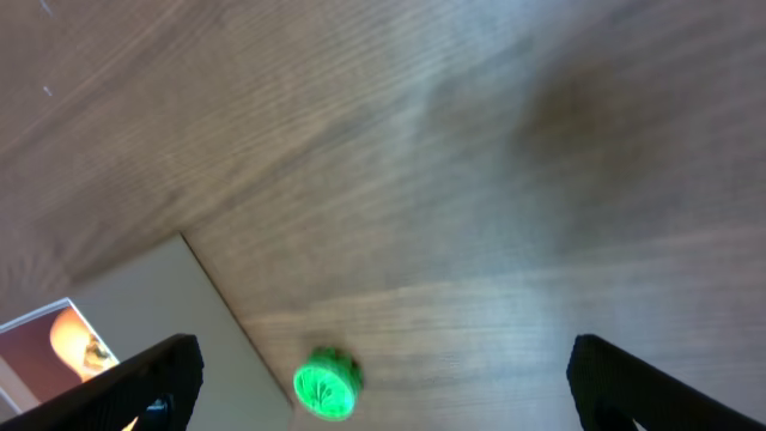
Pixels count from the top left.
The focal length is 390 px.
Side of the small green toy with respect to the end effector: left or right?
left
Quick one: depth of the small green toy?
29.3cm
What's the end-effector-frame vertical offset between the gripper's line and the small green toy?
16.4cm down
